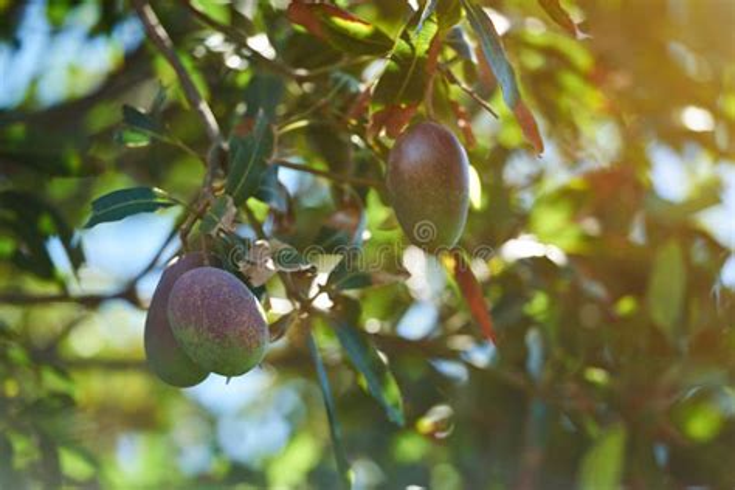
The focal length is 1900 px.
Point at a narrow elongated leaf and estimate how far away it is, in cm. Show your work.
Position in the image: (405, 76)
Edge pixels: (376, 134), (433, 14)
Size in the image = sqrt((433 - 376)**2 + (134 - 14)**2) = 133 px
Actual size ~ 10.7 cm
Depth = focal length * actual size / size in the image = 1900 * 10.7 / 133 = 152.9 cm
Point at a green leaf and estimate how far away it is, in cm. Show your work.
Position in the image: (369, 363)
Edge pixels: (341, 304), (402, 425)
Size in the image = sqrt((402 - 341)**2 + (425 - 304)**2) = 136 px
Actual size ~ 11.6 cm
Depth = focal length * actual size / size in the image = 1900 * 11.6 / 136 = 162.1 cm
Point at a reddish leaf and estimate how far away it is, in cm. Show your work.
Position in the image: (473, 295)
Edge pixels: (453, 250), (495, 343)
Size in the image = sqrt((495 - 453)**2 + (343 - 250)**2) = 102 px
Actual size ~ 8.9 cm
Depth = focal length * actual size / size in the image = 1900 * 8.9 / 102 = 165.8 cm
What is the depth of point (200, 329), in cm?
138.1
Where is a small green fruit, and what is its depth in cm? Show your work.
Position in the image: (163, 335)
Edge pixels: (169, 383), (171, 265)
Size in the image = sqrt((171 - 169)**2 + (383 - 265)**2) = 118 px
Actual size ~ 8.9 cm
Depth = focal length * actual size / size in the image = 1900 * 8.9 / 118 = 143.3 cm
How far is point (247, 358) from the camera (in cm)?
139.1
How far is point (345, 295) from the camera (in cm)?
171.9
